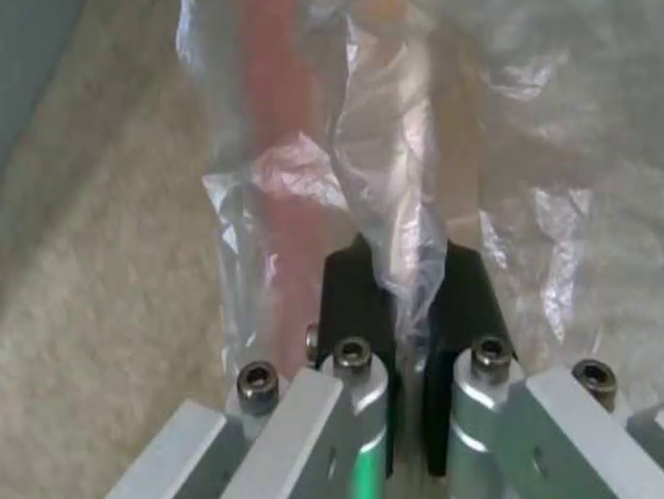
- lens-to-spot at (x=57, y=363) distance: 35.0 centimetres
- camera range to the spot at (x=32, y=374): 34.4 centimetres
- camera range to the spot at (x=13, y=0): 36.8 centimetres
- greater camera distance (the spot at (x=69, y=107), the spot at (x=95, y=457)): the spot at (x=69, y=107)
